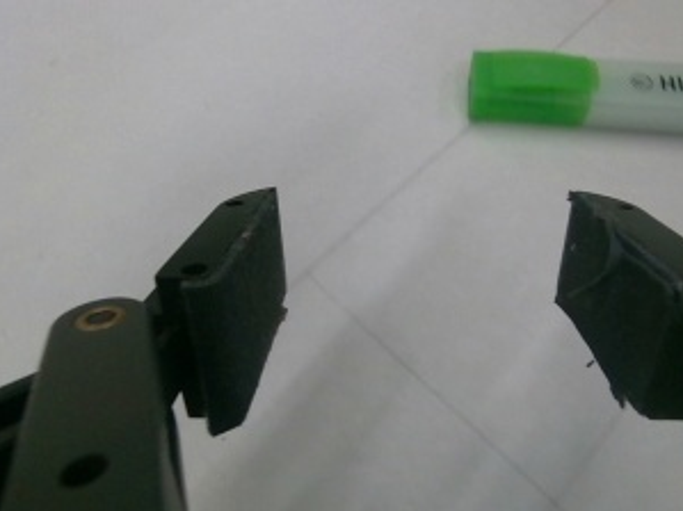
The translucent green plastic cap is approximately 2.1 centimetres in width.
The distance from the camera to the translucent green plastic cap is 16.0 centimetres.
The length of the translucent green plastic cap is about 4.0 centimetres.
